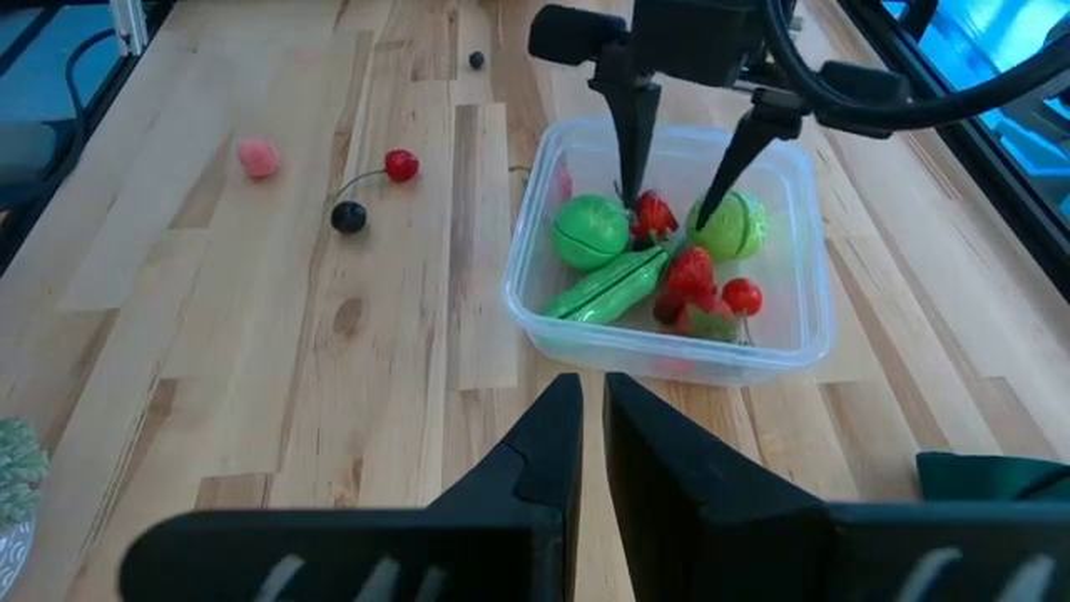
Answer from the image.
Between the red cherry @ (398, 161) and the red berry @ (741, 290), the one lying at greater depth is the red cherry.
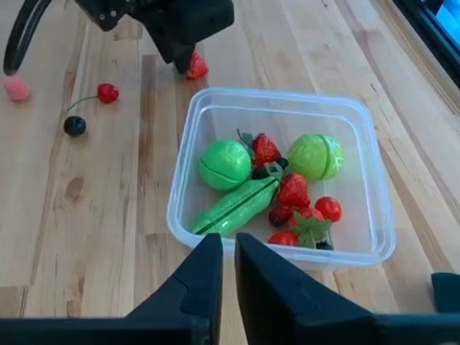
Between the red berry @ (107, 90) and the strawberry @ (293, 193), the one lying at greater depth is the red berry.
